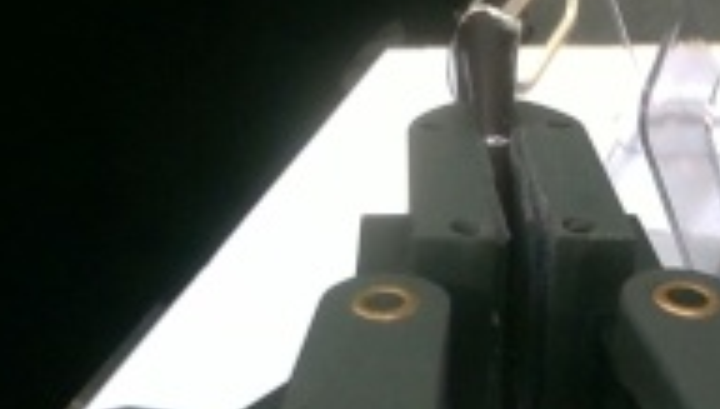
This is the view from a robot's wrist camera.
How far back from the lens is the dark book near (493, 65)? Use m.
roughly 0.11 m

Report the point-to-point distance between the spot at pixel (268, 65) and the spot at pixel (249, 73). Use m.
roughly 0.05 m

Calculate the distance from the spot at pixel (88, 28) to the dark book near (493, 65). Use m.
roughly 1.31 m

How much larger is the depth of the spot at pixel (268, 65) than that of the spot at pixel (350, 287)? Use m.
roughly 1.52 m

How far is the spot at pixel (88, 28) from me, looking through this camera? Use m.
roughly 1.31 m

quick q: the spot at pixel (703, 35) farther from cam than the spot at pixel (129, 5)? Yes or no?
no

Estimate how far from the lens the spot at pixel (136, 76) is. Use m.
roughly 1.39 m

What depth does the camera see the spot at pixel (249, 73) at? Use m.
roughly 1.56 m

